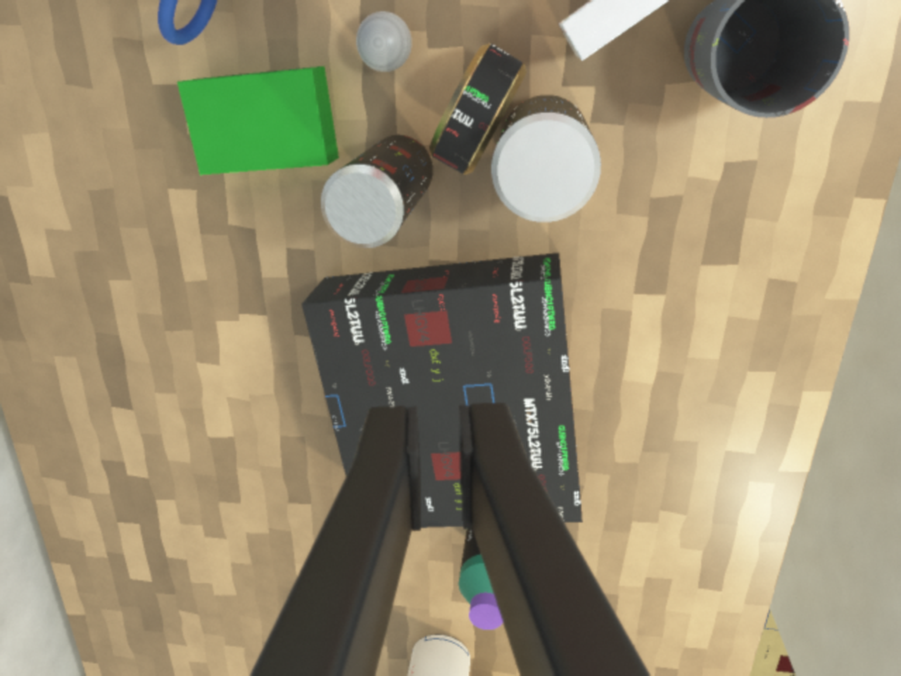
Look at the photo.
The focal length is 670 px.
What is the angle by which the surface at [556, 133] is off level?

0 deg

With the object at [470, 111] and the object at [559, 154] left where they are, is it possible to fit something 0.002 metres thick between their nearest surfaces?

yes

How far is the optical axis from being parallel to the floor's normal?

26 deg

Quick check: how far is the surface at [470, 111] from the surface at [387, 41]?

0.088 metres

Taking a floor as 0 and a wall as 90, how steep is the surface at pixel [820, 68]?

89 deg

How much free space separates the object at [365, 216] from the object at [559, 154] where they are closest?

0.056 metres

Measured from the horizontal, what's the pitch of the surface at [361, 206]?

0 deg

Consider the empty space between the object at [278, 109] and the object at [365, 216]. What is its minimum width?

0.024 metres

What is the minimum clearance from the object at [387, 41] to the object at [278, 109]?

0.034 metres

